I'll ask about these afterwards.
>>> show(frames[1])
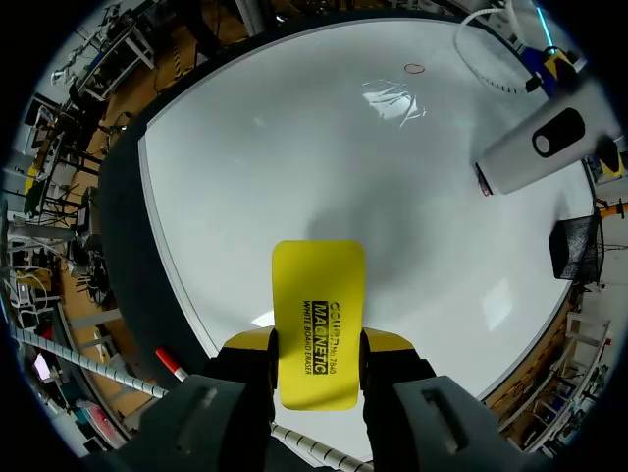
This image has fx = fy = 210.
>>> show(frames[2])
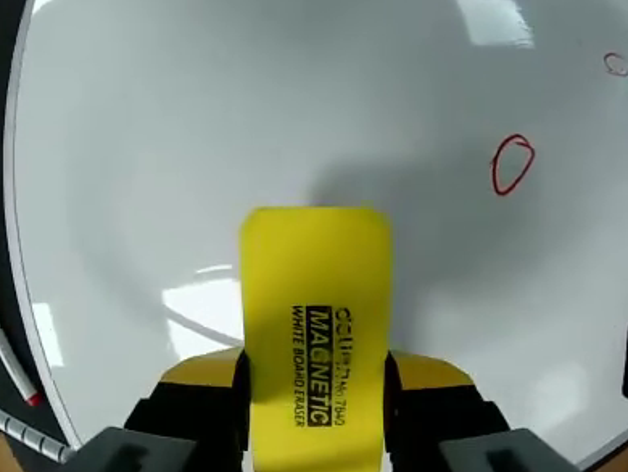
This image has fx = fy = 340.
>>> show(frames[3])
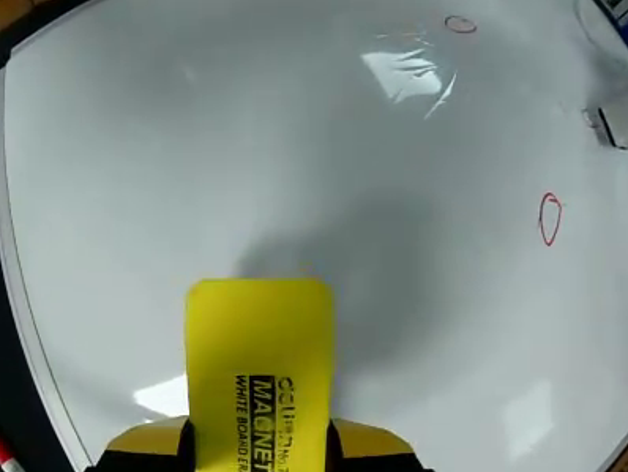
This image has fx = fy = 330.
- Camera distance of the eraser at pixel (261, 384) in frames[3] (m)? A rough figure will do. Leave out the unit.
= 0.09
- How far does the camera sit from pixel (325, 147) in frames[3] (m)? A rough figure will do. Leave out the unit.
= 0.18
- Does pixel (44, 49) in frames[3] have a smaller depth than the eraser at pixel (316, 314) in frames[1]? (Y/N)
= N
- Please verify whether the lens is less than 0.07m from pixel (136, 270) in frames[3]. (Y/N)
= N
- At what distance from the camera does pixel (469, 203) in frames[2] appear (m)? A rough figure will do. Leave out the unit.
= 0.17
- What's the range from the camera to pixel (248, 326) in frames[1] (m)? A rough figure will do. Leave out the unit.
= 0.17
